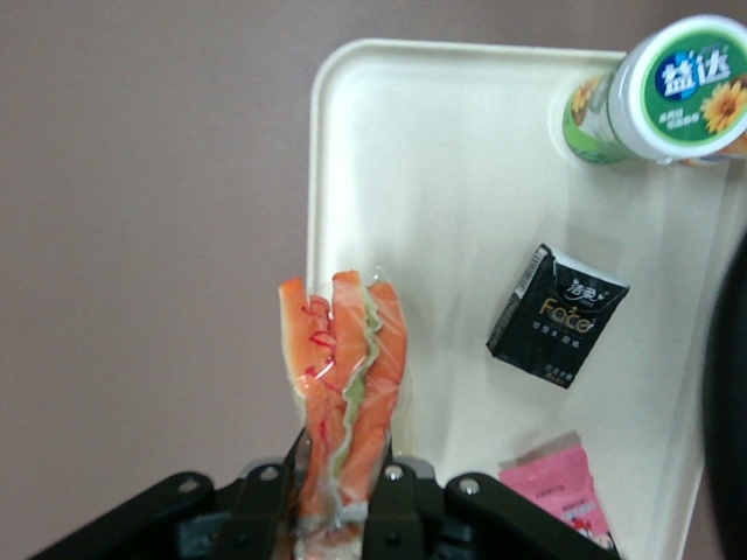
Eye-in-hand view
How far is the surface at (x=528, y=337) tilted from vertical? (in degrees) 87°
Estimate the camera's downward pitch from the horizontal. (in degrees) 78°
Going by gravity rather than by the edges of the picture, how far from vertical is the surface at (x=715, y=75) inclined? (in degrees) 88°
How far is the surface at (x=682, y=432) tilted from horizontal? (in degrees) 2°
